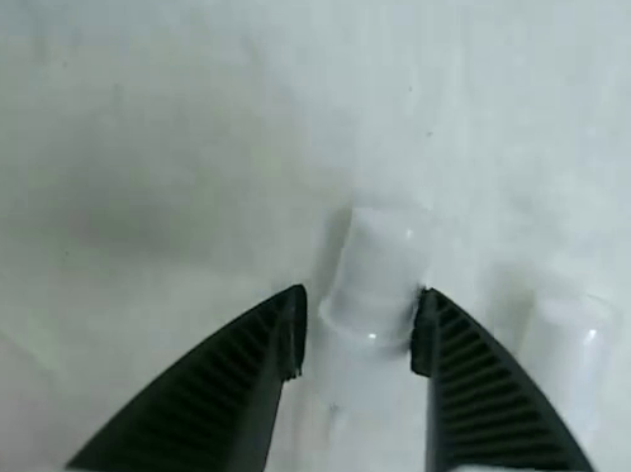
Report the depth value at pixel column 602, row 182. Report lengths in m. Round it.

Approximately 0.12 m.

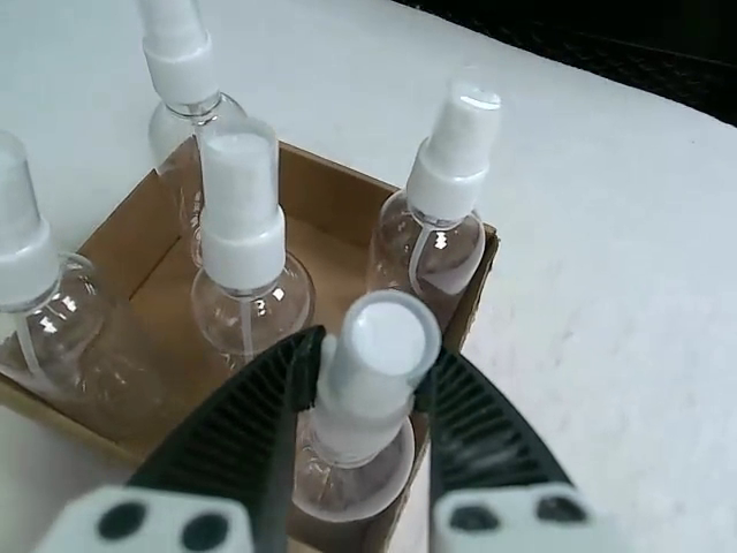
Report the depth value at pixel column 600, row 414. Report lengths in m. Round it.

Approximately 0.26 m.

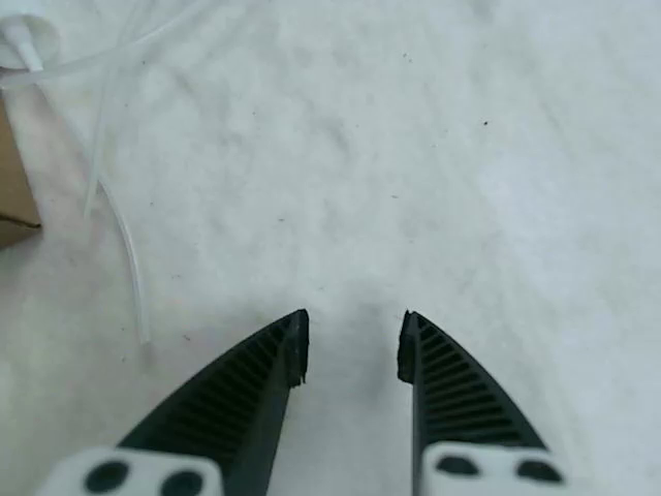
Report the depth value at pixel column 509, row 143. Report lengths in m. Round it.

Approximately 0.20 m.

